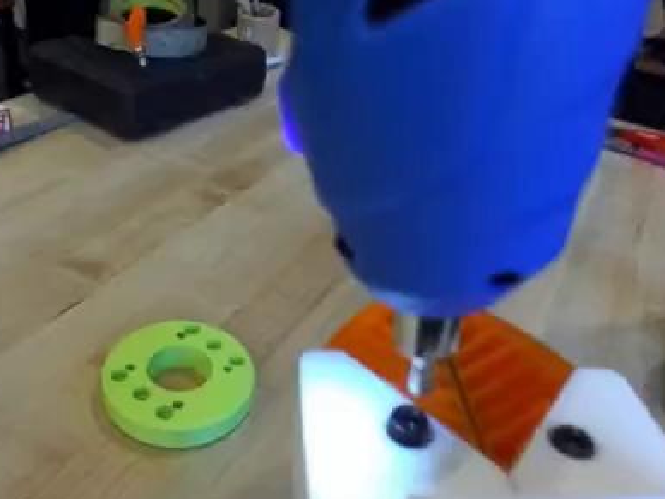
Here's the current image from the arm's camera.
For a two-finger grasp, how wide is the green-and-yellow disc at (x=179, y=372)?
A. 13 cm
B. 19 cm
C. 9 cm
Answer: C
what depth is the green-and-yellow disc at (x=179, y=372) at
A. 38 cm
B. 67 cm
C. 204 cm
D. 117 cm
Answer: A
